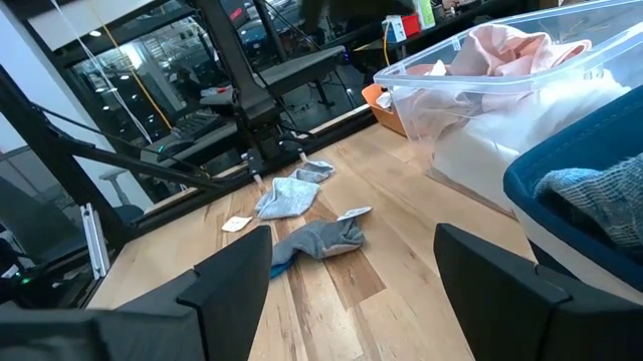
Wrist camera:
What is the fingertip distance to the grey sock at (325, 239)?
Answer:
29.5 centimetres
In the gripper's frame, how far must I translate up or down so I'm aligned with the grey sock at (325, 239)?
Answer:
15.2 centimetres down
